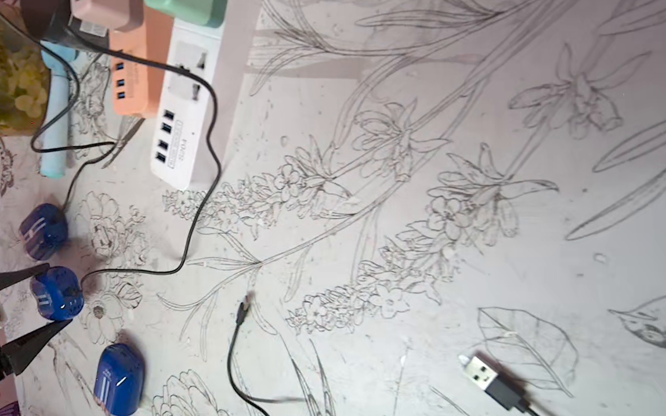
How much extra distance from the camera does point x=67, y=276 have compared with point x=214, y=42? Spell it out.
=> Ten centimetres.
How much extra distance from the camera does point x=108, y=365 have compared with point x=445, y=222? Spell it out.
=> Eleven centimetres.
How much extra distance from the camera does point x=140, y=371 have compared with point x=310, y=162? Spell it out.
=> Nine centimetres.
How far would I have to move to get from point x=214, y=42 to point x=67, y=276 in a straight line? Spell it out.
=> Twenty-eight centimetres.
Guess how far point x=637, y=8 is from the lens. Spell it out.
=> Twenty centimetres.
